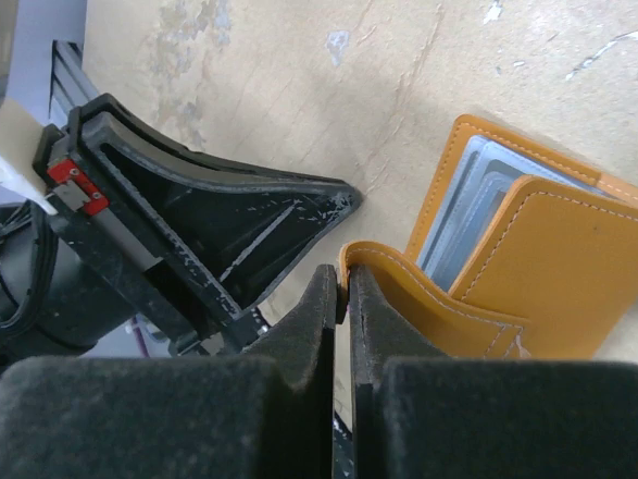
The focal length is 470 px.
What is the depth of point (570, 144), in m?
0.17
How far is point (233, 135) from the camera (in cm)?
31.4
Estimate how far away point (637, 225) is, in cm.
13.6
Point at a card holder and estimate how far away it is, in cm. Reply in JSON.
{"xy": [575, 247], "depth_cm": 13.7}
